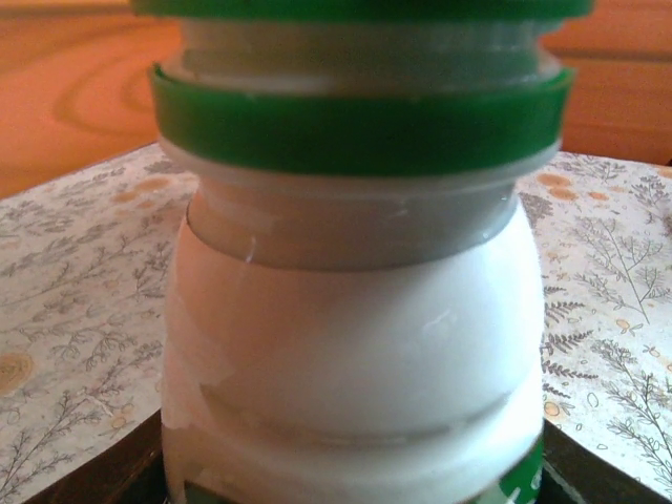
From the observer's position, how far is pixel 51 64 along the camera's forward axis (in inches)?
20.36

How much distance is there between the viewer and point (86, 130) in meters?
0.576

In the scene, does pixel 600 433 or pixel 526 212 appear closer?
pixel 600 433

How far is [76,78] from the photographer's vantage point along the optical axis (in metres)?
0.548

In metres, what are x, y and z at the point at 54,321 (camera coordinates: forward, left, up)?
(0.285, 0.199, -0.050)

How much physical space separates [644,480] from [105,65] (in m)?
0.718

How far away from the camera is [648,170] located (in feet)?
1.737

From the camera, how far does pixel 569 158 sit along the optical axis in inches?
22.38

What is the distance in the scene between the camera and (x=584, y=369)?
0.248 metres

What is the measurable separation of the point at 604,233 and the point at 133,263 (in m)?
0.432

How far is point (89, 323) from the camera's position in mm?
283

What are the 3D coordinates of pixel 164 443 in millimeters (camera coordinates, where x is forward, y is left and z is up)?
(70, 30, -33)

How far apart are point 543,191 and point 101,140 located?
0.607 metres

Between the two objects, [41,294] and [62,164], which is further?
[62,164]

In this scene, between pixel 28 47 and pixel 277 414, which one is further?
pixel 28 47

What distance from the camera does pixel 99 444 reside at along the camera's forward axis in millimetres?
207

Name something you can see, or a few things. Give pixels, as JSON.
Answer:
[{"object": "white bottle", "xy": [357, 348]}]

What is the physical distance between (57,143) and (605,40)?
2.462ft
